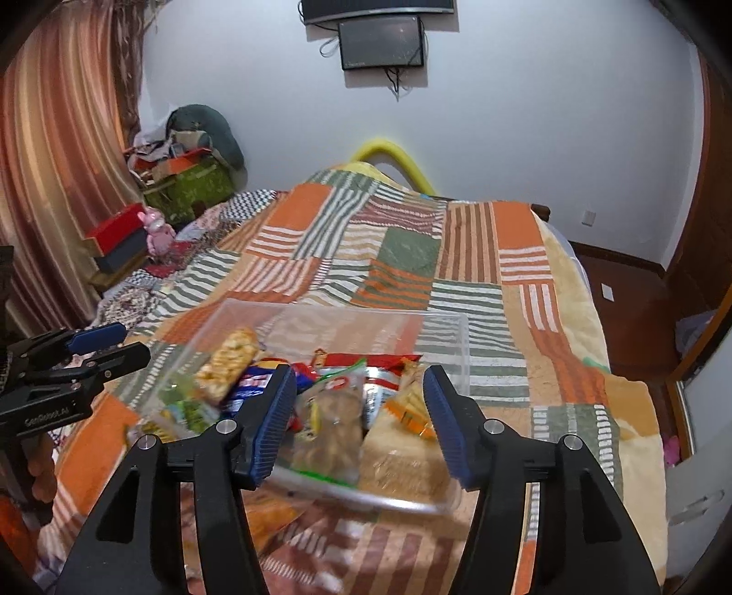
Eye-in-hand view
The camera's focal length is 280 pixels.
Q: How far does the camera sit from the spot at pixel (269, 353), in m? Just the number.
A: 0.325
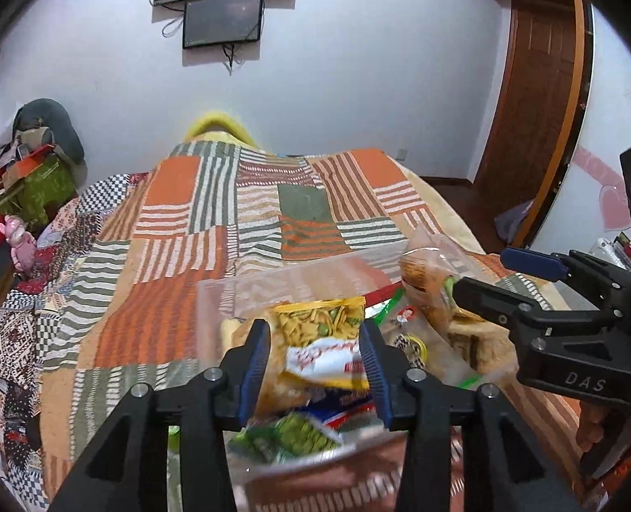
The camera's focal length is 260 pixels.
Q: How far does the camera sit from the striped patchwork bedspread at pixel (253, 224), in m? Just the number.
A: 0.453
